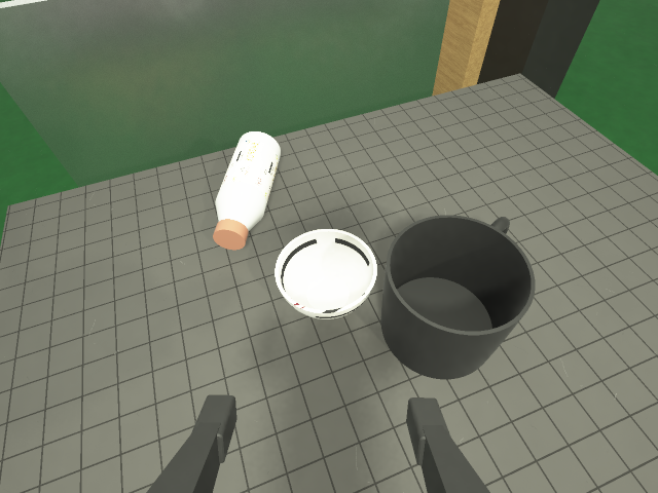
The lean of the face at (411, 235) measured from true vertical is 1 degree.
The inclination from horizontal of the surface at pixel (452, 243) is 89 degrees.
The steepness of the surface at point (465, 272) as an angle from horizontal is 88 degrees.
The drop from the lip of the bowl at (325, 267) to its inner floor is 40mm.
